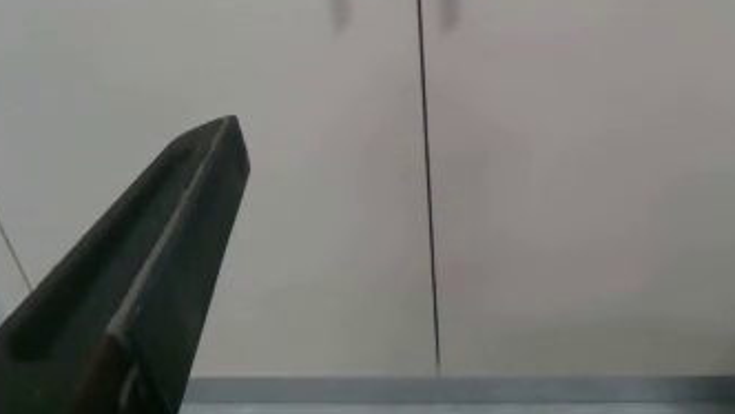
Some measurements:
The depth at the double cabinet doors located at (x=419, y=49) is 55.0 centimeters.
The depth at pixel (x=640, y=390) is 80.5 centimeters.
The depth at pixel (x=211, y=45) is 56.7 centimeters.
The depth at pixel (x=649, y=231) is 63.2 centimeters.
The depth at pixel (x=457, y=153) is 60.2 centimeters.
